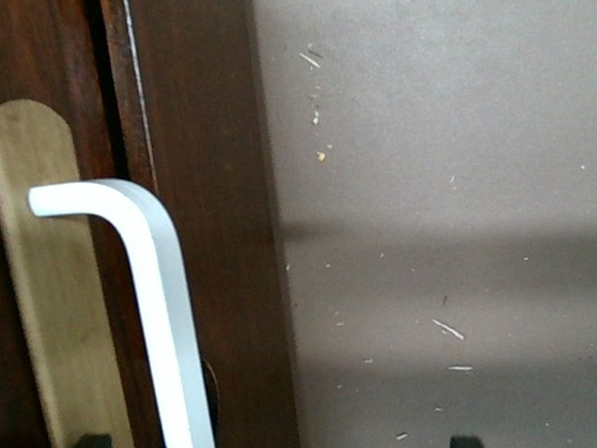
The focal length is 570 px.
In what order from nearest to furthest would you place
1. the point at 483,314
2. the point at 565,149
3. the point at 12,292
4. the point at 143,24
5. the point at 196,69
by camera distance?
the point at 12,292 → the point at 143,24 → the point at 196,69 → the point at 565,149 → the point at 483,314

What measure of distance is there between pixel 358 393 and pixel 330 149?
12.7 centimetres

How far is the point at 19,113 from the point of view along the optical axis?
138 millimetres

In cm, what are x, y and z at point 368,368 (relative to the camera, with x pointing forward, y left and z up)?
(28.8, -3.6, -7.5)

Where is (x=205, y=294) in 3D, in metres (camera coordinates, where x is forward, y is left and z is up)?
(0.202, 0.033, -0.025)

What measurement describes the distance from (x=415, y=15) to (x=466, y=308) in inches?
5.38

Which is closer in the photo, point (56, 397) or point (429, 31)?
point (56, 397)

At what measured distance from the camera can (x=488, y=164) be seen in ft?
0.840

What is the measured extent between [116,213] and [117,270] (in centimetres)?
2.8

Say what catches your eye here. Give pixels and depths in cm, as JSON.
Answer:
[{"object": "white bar handle", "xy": [168, 329], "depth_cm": 13.6}]

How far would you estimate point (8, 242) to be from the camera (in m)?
0.131

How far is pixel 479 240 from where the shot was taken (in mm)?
262

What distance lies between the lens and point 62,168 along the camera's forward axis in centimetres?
14.9

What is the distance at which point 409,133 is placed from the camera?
26.4cm

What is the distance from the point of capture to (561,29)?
240 mm

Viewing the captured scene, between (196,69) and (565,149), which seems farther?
(565,149)

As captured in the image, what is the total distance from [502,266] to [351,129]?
0.096m

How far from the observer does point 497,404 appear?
27.2 centimetres
